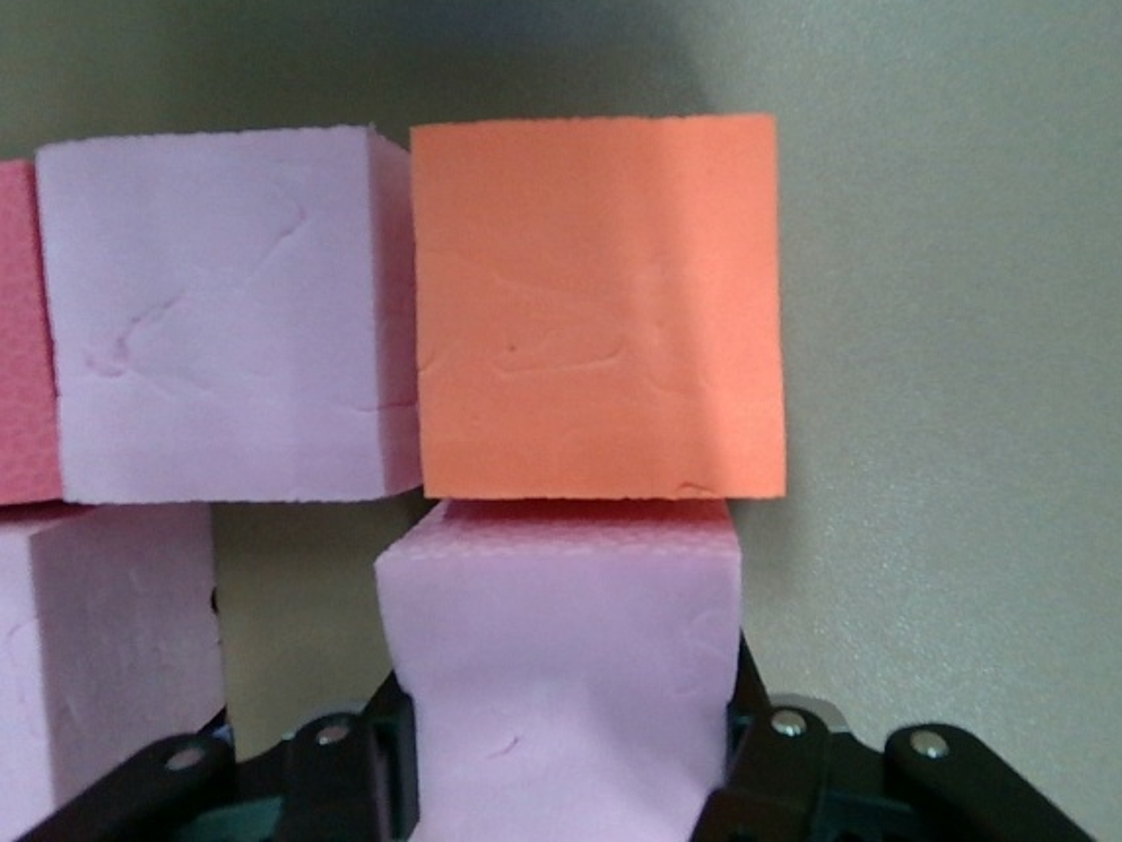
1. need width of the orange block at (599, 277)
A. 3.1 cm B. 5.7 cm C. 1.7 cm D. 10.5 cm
B. 5.7 cm
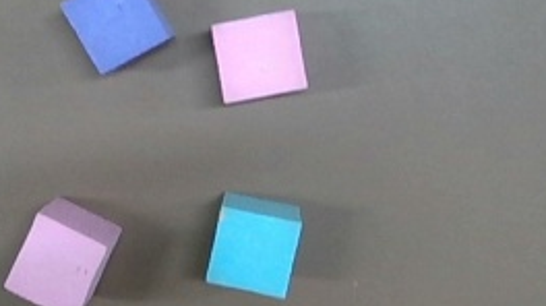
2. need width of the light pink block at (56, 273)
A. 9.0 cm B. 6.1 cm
B. 6.1 cm
